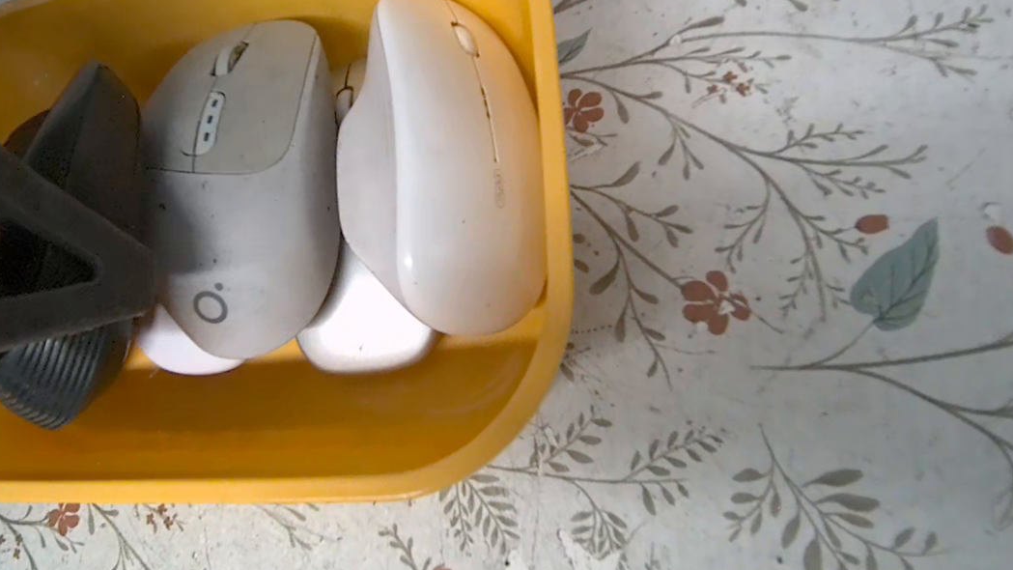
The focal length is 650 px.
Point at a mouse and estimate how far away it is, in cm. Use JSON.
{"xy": [237, 111], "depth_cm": 20.3}
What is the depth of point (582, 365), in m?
0.215
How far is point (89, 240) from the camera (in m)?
0.156
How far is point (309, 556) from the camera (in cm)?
23.0
